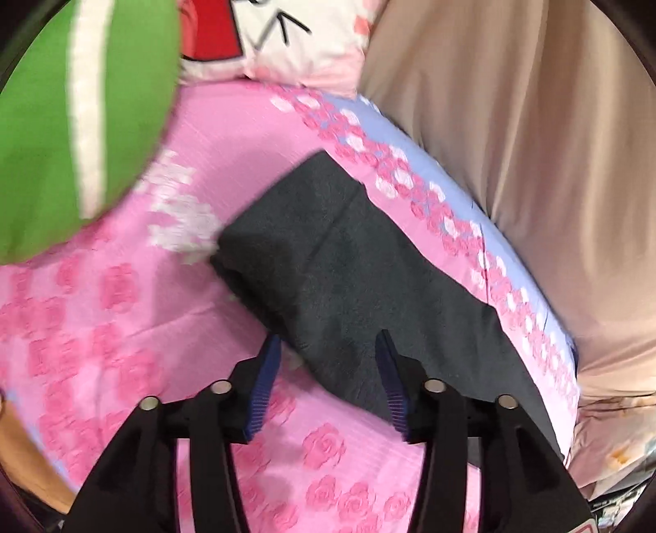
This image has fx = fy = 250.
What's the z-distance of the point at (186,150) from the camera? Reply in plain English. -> The distance from the camera to the point at (186,150) comes out to 0.202 m.
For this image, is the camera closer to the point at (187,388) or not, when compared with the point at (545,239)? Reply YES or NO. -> YES
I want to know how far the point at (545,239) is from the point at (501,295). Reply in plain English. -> Taking depth into account, the point at (545,239) and the point at (501,295) are 0.161 m apart.
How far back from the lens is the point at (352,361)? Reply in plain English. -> Seen from the camera, the point at (352,361) lies at a depth of 0.172 m.
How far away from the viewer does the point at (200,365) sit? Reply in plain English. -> The distance from the camera to the point at (200,365) comes out to 0.146 m.
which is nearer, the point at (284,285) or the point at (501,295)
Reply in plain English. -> In the depth comparison of the point at (284,285) and the point at (501,295), the closer one is the point at (284,285).
